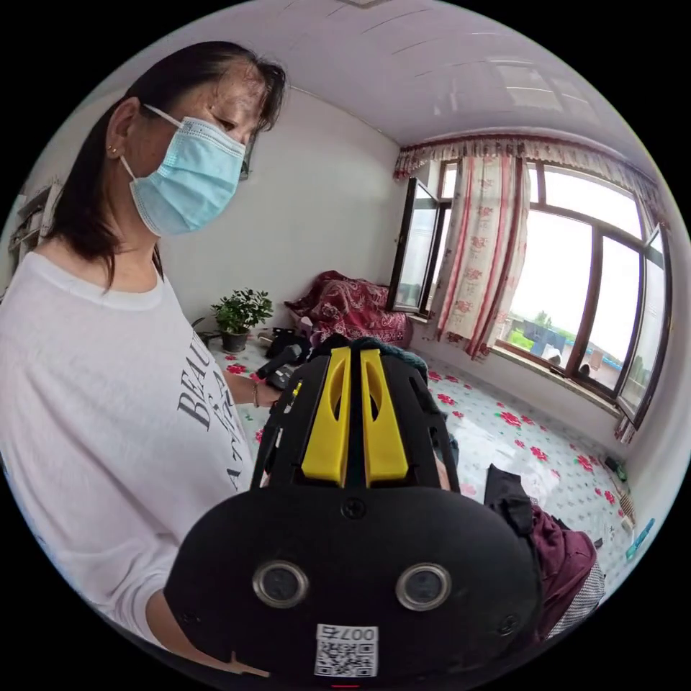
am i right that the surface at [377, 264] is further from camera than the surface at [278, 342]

yes

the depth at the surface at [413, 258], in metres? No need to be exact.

2.1

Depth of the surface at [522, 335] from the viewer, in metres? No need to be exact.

1.7

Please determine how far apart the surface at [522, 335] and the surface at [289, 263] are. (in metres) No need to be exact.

2.6

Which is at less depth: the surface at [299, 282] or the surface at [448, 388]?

surface at [448, 388]

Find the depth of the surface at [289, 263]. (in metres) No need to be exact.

1.8

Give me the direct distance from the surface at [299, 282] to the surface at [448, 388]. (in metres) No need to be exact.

1.7

